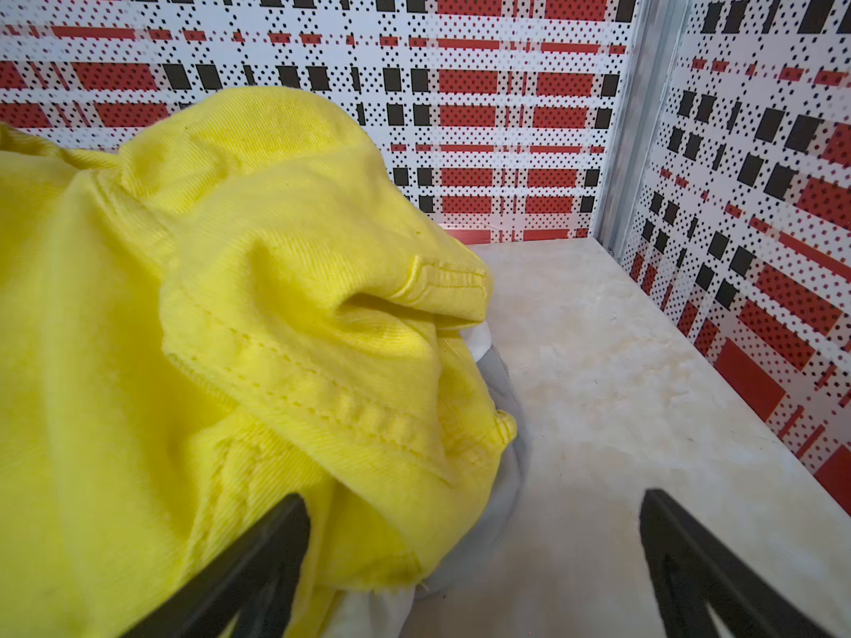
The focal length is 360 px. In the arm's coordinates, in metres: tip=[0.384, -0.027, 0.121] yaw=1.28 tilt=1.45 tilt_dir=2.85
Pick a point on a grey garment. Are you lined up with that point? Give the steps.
Grey garment: at (473, 548)
Going straight down, the gripper lands: below the picture
Error right in the picture ~ 0.003 m
Error up in the picture ~ 0.041 m
Picture right, in the arm's axes = (cos(yaw), sin(yaw)) = (cos(1.28), sin(1.28)) = (0.287, 0.958)
Picture up, in the arm's axes = (-sin(yaw), cos(yaw)) = (-0.958, 0.287)
Move = error right * picture right + error up * picture up = 0.003 * (0.287, 0.958) + 0.041 * (-0.958, 0.287) = (-0.038, 0.015) m
Goal = tip + move = (0.384, -0.027) + (-0.038, 0.015) = (0.346, -0.012) m
Length of the move = sqrt((-0.038)**2 + 0.015**2) = 0.041 m
Lined up (within 0.02 m)? 0.041 >= 0.02, so no
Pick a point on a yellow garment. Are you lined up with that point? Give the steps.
Yellow garment: at (218, 304)
Going straight down, the gripper lands: below the picture
Error right in the picture ~ -0.063 m
Error up in the picture ~ 0.024 m
Picture right, in the arm's axes = (cos(yaw), sin(yaw)) = (cos(1.28), sin(1.28)) = (0.287, 0.958)
Picture up, in the arm's axes = (-sin(yaw), cos(yaw)) = (-0.958, 0.287)
Move = error right * picture right + error up * picture up = -0.063 * (0.287, 0.958) + 0.024 * (-0.958, 0.287) = (-0.041, -0.053) m
Goal = tip + move = (0.384, -0.027) + (-0.041, -0.053) = (0.343, -0.080) m
Length of the move = sqrt((-0.041)**2 + (-0.053)**2) = 0.067 m
Lined up (within 0.02 m)? 0.067 >= 0.02, so no
